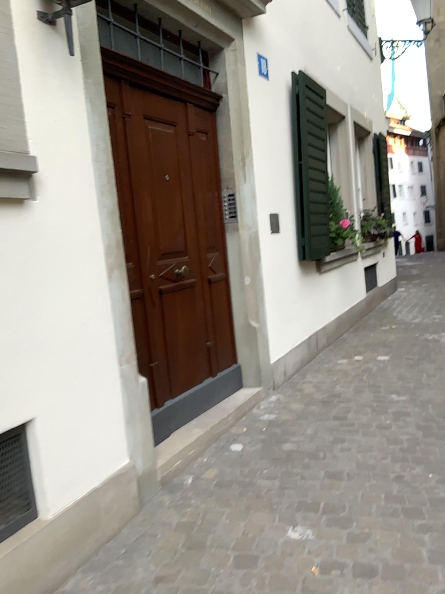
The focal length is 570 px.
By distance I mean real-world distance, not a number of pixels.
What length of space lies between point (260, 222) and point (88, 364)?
2044mm

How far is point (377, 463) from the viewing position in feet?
9.13

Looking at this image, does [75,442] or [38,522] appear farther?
[75,442]

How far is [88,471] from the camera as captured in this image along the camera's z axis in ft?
7.51

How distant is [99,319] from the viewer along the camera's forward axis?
2408 millimetres

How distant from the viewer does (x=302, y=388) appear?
404 centimetres

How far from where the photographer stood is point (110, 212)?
8.16 feet

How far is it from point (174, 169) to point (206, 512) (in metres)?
1.89

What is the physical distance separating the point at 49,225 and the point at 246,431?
175cm

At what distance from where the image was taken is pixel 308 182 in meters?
4.83

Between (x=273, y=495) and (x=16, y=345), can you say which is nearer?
(x=16, y=345)

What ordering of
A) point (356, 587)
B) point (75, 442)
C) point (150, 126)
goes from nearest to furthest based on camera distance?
1. point (356, 587)
2. point (75, 442)
3. point (150, 126)

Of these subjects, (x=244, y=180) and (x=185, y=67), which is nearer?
(x=185, y=67)

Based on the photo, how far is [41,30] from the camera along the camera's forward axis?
2.15m

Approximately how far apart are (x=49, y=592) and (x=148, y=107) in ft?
7.62

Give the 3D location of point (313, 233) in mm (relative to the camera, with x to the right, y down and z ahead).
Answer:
(775, -539, 4857)

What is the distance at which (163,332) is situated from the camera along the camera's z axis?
317 cm

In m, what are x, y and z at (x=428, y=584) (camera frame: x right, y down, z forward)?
(0.68, 0.94, 1.89)

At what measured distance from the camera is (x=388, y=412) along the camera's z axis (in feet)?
11.4

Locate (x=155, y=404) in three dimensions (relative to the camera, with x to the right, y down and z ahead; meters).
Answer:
(-0.34, 0.56, 2.99)

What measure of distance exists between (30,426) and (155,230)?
4.70 ft

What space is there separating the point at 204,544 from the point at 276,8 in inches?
151

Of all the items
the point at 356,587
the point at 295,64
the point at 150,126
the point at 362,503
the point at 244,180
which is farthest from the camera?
the point at 295,64
